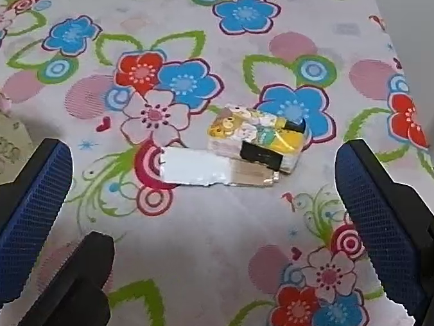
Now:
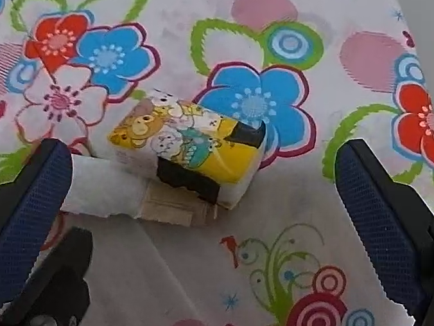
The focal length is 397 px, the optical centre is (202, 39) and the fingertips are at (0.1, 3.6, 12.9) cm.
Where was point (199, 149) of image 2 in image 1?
[268, 134]
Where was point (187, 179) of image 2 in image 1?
[260, 155]
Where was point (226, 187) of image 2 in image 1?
[286, 157]
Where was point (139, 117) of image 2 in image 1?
[225, 118]
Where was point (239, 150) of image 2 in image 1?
[293, 135]
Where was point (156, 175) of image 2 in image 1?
[239, 155]
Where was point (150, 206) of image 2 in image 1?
[236, 175]
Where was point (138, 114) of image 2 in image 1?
[224, 116]
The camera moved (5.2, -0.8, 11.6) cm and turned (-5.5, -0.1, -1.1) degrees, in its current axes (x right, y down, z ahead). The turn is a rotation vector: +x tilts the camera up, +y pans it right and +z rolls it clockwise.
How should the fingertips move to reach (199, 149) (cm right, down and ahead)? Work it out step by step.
Match in image 1: (268, 134)
Lens distortion: small
With the camera's turn undone = (268, 134) rotated by (5.5, 0.1, 1.1) degrees = (266, 96)
Parallax in x = 266 - 199 = 67 px
Pixels from centre = 266 - 202 = 64 px
Depth = (focal length × move right - pixels from centre × move ahead) / parallax = (397 × 5.2 - 64 × 11.6) / 67 = (2064.4 - 742.4) / 67 = 1322 / 67 = 19.7 cm
Right of the camera ≈ -0.2 cm
Down from the camera ≈ 5.6 cm
From the fingertips = (right, down, depth) - fingertips = (-0.2, 5.6, 19.7) - (0.1, 3.6, 12.9) = (-0.3, 2.0, 6.8) cm
Between the fingers? no
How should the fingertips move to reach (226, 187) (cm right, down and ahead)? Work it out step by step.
Match in image 1: (286, 157)
Lens distortion: small
With the camera's turn undone = (286, 157) rotated by (5.5, 0.1, 1.1) degrees = (283, 118)
Parallax in y = 118 - 187 = -69 px
Pixels from centre = 118 - 39 = 79 px
Depth = (focal length × move down - pixels from centre × move ahead) / parallax = (397 × (-0.8) - 79 × 11.6) / (-69) = (-317.6 - 916.4) / (-69) = -1234 / (-69) = 17.9 cm
Right of the camera ≈ 1.1 cm
Down from the camera ≈ 7.0 cm
From the fingertips = (right, down, depth) - fingertips = (1.1, 7.0, 17.9) - (0.1, 3.6, 12.9) = (1.0, 3.4, 5.0) cm
Between the fingers? no
